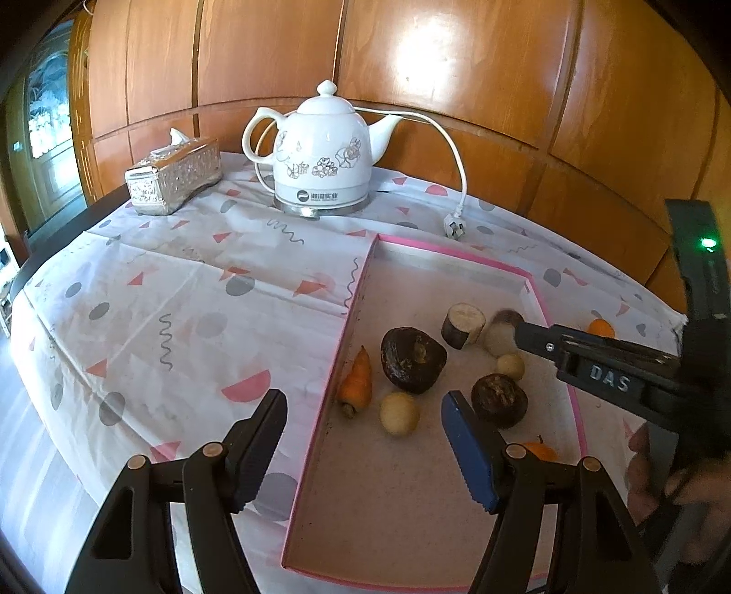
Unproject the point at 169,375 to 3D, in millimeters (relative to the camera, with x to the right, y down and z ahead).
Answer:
(-150, 45, 176)

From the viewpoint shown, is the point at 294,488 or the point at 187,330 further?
the point at 187,330

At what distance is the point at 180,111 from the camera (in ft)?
1.48

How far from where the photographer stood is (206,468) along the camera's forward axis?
6.1 centimetres

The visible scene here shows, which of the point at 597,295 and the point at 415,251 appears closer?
the point at 415,251

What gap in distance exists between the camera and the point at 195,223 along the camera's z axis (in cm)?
34.4

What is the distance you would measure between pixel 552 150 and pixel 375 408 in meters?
0.49

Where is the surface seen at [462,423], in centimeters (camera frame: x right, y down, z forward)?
(3.5, 3.7, 8.9)

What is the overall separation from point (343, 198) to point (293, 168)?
8.2 centimetres

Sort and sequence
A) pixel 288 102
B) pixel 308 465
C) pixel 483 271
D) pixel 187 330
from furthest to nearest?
pixel 288 102
pixel 483 271
pixel 187 330
pixel 308 465

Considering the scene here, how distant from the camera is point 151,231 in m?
0.33

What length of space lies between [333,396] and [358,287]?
0.09 meters

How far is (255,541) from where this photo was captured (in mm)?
111

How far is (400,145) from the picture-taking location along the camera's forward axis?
0.42 meters

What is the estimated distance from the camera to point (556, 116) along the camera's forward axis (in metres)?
0.29

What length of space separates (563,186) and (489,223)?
0.563ft

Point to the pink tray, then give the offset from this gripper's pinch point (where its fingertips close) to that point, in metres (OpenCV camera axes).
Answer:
(352,311), offset (-0.008, -0.039, 0.082)

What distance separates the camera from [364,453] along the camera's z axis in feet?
0.52
